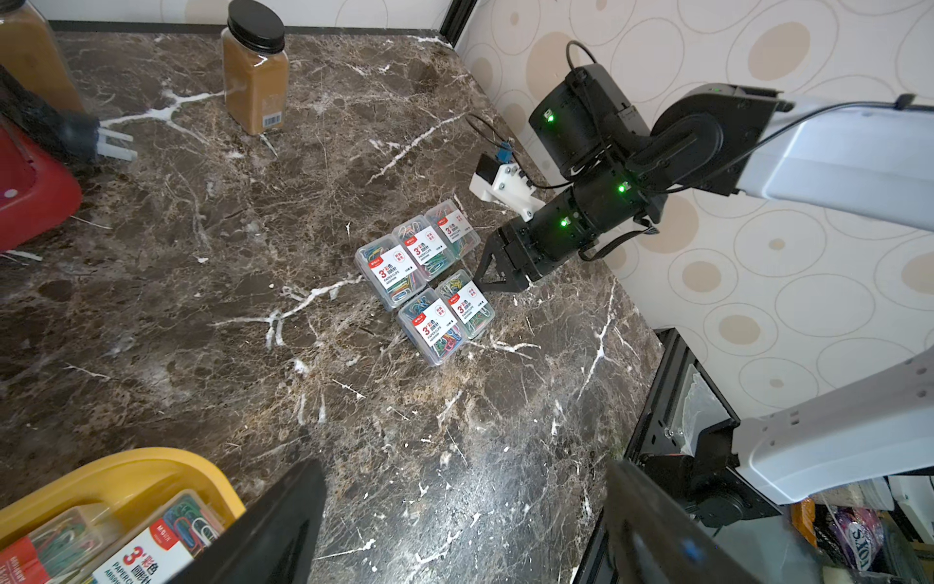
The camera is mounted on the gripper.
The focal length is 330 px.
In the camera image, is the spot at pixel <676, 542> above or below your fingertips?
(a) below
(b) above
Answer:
a
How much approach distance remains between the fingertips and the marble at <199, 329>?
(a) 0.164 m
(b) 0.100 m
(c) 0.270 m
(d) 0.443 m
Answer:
a
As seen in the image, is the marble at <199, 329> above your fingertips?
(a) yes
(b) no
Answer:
a
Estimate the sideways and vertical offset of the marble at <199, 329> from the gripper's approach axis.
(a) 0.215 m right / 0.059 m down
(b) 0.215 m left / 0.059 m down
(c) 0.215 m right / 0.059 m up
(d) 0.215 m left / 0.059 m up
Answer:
b
